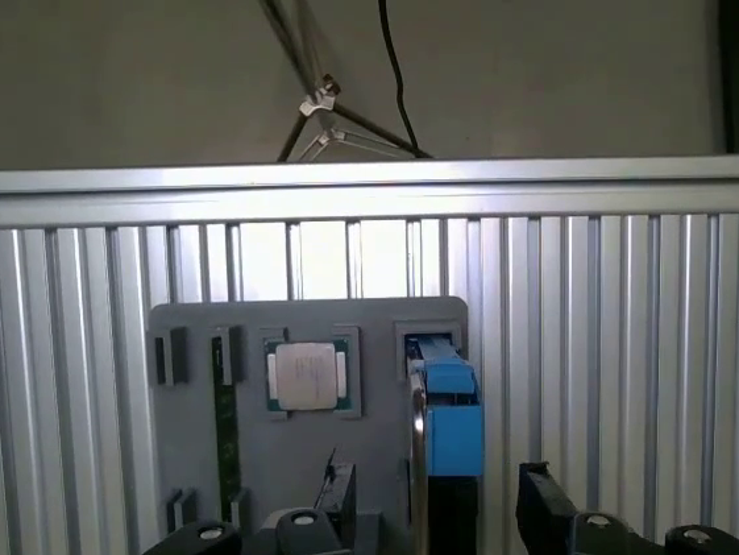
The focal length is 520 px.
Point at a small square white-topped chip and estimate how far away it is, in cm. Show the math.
Pixel: (307, 375)
Opposite edges: (305, 342), (308, 408)
Size in pixels = √((308 − 305)² + (408 − 342)²) = 66 px
Physical size ≈ 4.2 cm
Distance = focal length × physical size ÷ size in pixels = 520 × 4.2 ÷ 66 = 33.1 cm
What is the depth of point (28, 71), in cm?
111.2
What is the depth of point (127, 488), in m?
0.349
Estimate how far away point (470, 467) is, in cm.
18.8
